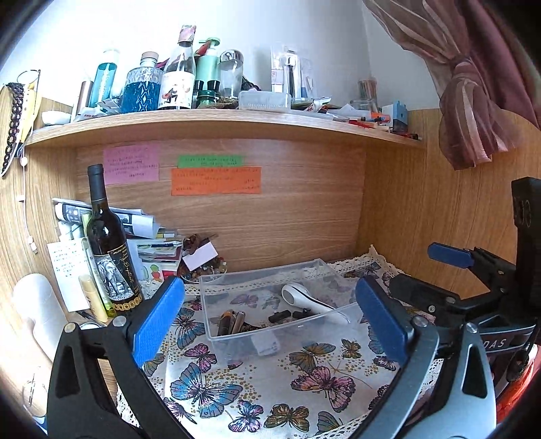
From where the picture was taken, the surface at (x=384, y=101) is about 0.462 meters away.
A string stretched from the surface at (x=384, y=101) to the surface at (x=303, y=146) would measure 0.295 meters.
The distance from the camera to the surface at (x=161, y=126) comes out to 0.233 meters.
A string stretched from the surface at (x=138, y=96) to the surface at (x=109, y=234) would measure 0.205 meters.
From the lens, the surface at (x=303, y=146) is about 0.486 meters away.
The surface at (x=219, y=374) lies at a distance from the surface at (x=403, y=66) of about 0.789 meters.
